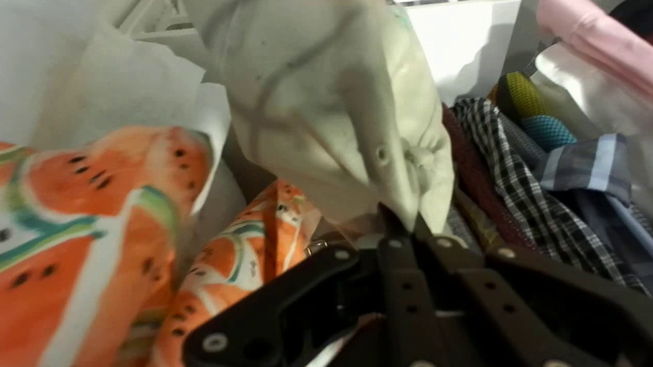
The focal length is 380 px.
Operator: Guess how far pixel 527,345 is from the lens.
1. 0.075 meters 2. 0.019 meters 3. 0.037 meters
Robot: 1
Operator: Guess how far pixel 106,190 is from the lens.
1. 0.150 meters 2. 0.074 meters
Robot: 1
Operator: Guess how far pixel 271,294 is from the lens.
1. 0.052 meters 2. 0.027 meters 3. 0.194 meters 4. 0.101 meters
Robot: 4
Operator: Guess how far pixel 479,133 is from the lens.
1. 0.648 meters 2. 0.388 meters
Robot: 2
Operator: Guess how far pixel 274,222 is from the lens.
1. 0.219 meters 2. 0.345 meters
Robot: 2
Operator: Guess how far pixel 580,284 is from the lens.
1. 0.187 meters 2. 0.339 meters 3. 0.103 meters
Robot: 3
